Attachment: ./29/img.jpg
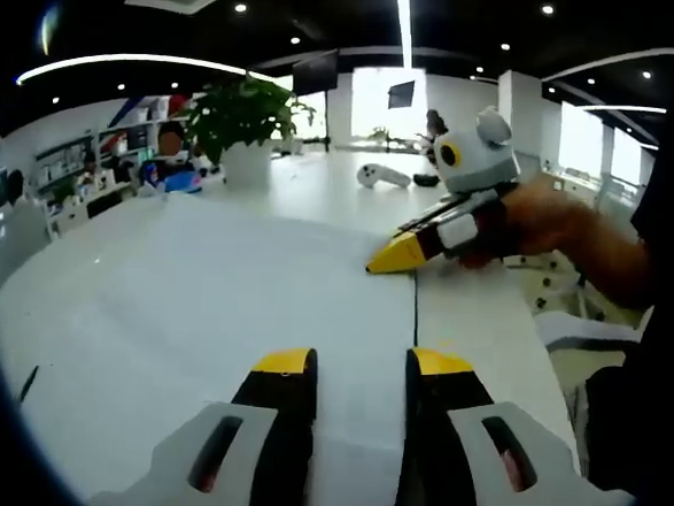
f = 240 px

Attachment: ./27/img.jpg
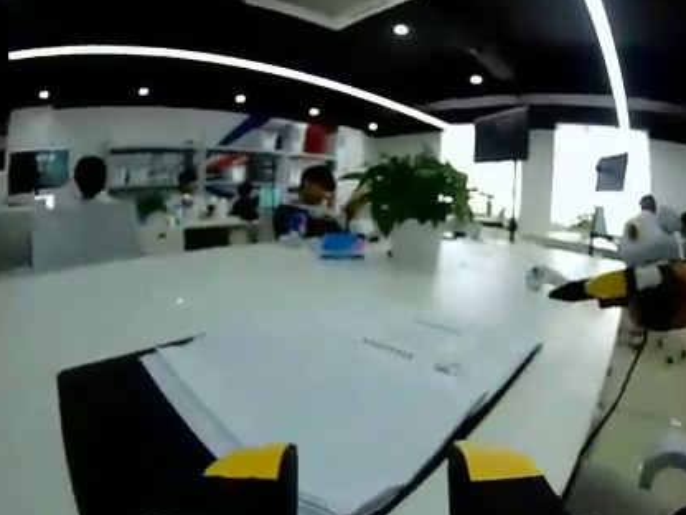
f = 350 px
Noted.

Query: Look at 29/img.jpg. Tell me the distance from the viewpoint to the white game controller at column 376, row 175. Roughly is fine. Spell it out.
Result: fifty-six centimetres
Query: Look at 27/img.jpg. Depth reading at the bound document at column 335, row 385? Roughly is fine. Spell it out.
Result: thirty centimetres
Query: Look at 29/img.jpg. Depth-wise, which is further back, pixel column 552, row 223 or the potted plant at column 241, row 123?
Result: the potted plant at column 241, row 123
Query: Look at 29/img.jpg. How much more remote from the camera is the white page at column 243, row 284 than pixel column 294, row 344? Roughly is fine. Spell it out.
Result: six centimetres
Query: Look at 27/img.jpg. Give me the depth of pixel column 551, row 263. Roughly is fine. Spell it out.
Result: one hundred seventeen centimetres
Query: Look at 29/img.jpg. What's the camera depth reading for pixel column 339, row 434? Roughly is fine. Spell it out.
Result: nine centimetres
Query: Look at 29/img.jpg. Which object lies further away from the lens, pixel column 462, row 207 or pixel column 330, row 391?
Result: pixel column 462, row 207
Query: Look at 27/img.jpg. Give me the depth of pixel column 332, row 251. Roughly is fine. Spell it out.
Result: one hundred three centimetres
